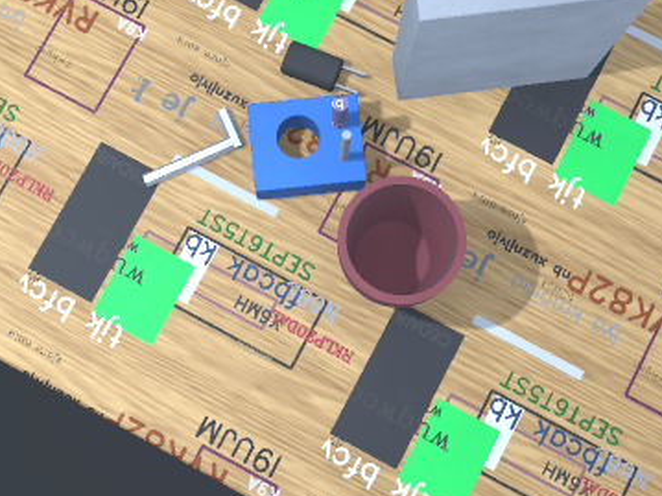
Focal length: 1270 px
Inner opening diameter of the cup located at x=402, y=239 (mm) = 63 millimetres
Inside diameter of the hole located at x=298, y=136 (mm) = 27 millimetres
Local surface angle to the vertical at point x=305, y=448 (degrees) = 90°
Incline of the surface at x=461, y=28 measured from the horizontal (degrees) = 90°
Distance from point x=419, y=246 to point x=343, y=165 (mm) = 73 millimetres
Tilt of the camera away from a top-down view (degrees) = 7°
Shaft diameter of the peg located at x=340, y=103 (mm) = 10 millimetres
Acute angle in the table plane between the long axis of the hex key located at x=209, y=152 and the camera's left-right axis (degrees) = 24°
